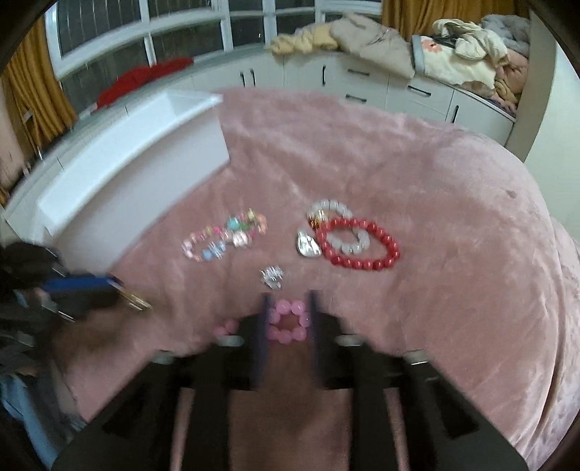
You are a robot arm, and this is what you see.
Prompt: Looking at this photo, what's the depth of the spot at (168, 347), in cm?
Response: 15.3 cm

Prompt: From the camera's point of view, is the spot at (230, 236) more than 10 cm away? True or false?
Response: true

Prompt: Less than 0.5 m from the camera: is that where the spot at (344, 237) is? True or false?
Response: true

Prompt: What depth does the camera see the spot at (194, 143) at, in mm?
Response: 219 mm

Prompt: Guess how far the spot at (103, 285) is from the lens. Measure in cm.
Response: 9.8 cm

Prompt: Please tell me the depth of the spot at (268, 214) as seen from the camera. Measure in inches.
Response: 9.1 in

